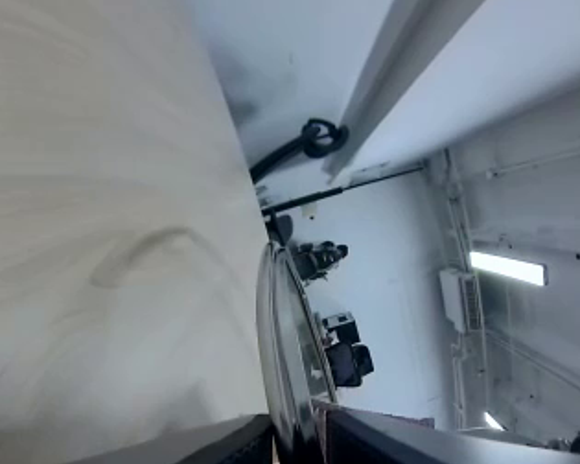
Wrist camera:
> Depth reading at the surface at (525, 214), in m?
2.56
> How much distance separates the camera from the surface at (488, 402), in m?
3.59
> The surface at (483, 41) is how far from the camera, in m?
0.82
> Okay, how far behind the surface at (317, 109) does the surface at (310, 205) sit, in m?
0.29
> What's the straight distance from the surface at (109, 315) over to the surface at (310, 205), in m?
1.85
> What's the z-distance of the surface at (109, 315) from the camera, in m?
0.10
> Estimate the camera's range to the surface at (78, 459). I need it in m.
0.06
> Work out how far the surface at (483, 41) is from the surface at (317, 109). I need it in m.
0.98
